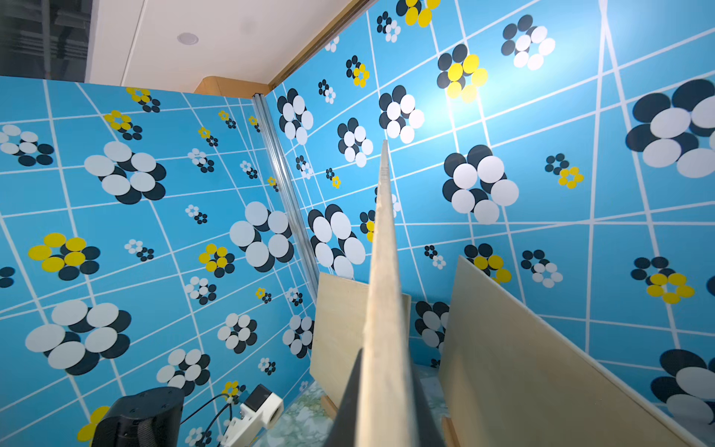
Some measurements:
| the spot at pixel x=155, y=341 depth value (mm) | 604 |
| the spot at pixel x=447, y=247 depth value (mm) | 633 |
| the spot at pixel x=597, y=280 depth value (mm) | 477 |
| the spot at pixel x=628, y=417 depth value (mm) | 193 |
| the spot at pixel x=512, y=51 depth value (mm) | 470 |
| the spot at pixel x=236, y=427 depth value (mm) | 333 |
